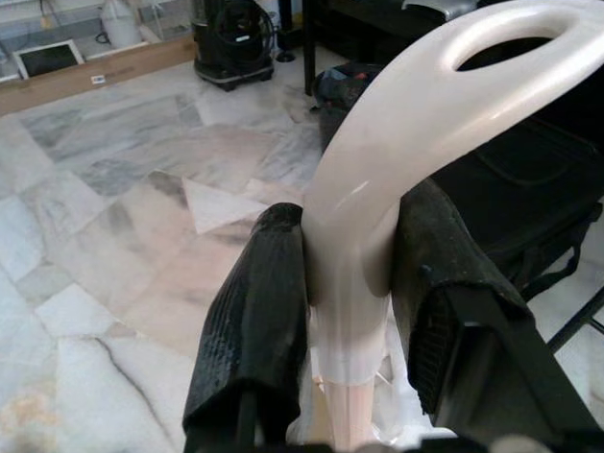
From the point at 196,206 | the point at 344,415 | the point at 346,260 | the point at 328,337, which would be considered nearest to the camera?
the point at 346,260

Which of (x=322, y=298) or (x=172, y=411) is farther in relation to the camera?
(x=172, y=411)

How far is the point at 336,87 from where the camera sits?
1.07 meters

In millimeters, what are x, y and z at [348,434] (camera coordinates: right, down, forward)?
(17, 75, 142)

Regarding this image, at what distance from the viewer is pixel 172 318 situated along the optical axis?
93.0 centimetres

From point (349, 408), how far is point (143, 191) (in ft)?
4.07

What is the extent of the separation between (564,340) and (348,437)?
836 mm

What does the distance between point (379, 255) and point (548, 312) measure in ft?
3.36

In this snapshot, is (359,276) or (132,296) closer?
(359,276)

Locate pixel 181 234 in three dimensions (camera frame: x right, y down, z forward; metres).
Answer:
(-0.344, 0.023, 1.111)

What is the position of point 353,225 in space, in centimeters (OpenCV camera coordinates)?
(0.9, 0.0, 6.8)

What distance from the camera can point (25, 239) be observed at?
3.694ft

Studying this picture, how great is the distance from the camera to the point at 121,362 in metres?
0.86

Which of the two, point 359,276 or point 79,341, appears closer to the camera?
point 359,276

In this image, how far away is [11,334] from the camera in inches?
36.32

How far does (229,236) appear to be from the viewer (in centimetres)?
109.8

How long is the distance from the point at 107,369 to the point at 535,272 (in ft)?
3.17

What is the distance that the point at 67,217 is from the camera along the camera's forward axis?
1.18 m

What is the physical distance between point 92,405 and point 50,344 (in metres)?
0.20

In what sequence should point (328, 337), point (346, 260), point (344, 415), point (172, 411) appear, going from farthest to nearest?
point (172, 411)
point (344, 415)
point (328, 337)
point (346, 260)

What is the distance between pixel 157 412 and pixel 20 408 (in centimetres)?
28.6

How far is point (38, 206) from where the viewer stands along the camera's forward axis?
1.22m

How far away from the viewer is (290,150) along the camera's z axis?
4.460ft
